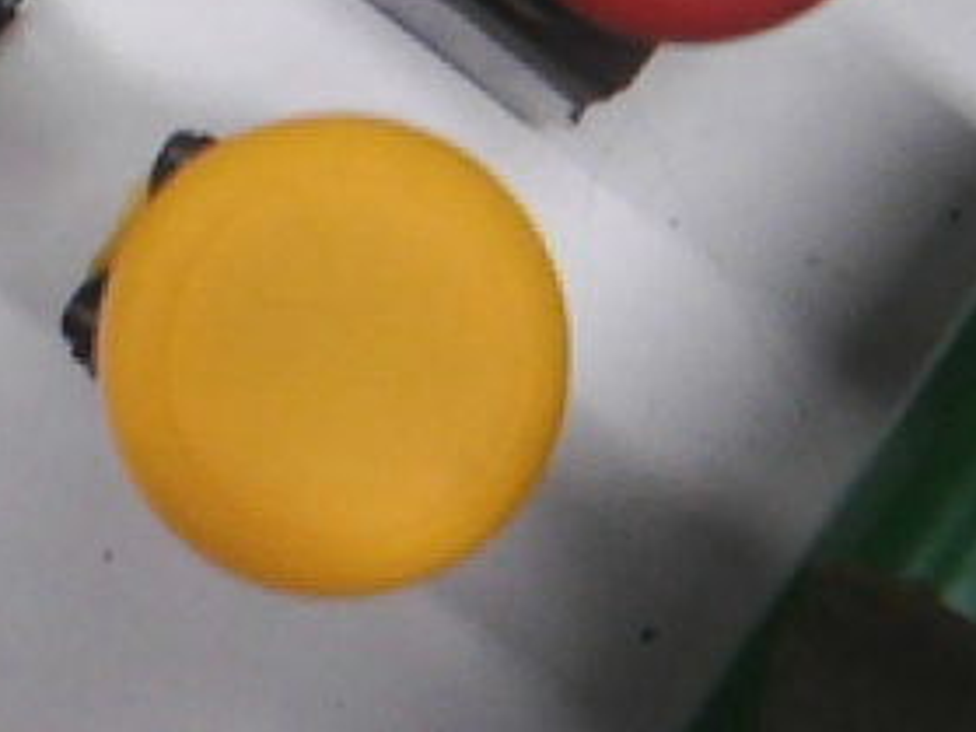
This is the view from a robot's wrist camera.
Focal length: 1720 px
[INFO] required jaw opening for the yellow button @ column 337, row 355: 39 mm
